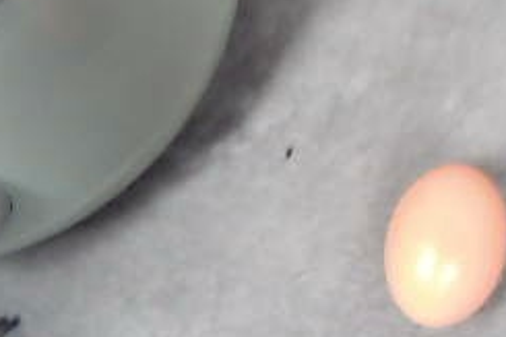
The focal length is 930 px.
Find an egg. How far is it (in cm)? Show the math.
Position in the image: (449, 228)
Edge pixels: (447, 164), (447, 325)
Span in pixels = 325 - 164 = 161 px
Actual span ≈ 5.6 cm
Depth = focal length · actual span / span in pixels = 930 · 5.6 / 161 = 32.3 cm
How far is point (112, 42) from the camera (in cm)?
32.2
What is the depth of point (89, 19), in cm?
30.9
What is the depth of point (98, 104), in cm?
33.1
